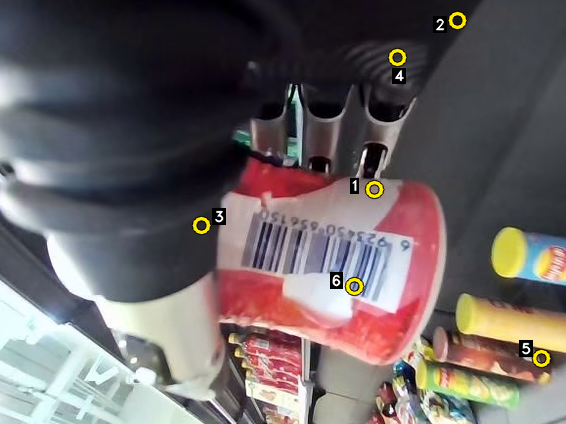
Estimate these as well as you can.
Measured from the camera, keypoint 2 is 6.5 cm away.
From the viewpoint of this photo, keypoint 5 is 59.3 cm away.
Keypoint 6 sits 8.6 cm from the camera.
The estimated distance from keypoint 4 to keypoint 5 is 78.5 cm.
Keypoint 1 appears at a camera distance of 9.6 cm.
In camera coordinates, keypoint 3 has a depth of 6.4 cm.
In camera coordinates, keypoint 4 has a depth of 7.2 cm.
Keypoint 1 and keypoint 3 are 5.7 cm apart.
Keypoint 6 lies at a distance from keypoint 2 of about 6.7 cm.
